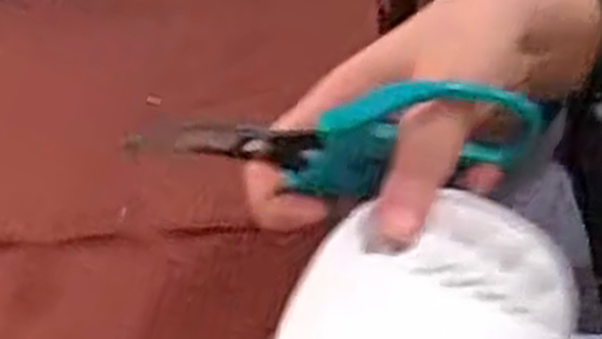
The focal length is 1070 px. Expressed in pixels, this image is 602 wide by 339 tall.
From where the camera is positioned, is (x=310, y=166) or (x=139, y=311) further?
(x=139, y=311)

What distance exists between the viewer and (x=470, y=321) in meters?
0.351

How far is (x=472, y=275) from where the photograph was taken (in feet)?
1.207

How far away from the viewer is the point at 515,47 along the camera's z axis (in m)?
0.417

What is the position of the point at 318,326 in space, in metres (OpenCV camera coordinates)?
(0.006, 0.050, 0.342)

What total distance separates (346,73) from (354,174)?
3.9 cm

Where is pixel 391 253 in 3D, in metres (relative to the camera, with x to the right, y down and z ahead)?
(0.030, 0.028, 0.359)

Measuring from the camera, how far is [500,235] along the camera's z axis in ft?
1.287

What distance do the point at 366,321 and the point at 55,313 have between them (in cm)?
15.1

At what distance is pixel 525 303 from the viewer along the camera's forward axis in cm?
37.4

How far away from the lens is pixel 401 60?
40.4 centimetres

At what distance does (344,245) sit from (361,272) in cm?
1.3

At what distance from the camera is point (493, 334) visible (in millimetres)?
351

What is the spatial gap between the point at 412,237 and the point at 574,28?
0.392 ft

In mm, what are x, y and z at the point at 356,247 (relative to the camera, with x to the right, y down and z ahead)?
(19, 26, 359)

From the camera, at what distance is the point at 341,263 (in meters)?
0.356

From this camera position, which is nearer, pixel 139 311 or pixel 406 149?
pixel 406 149

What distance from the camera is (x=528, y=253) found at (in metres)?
0.394

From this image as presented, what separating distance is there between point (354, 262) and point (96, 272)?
0.129 meters

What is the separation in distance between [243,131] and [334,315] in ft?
0.227
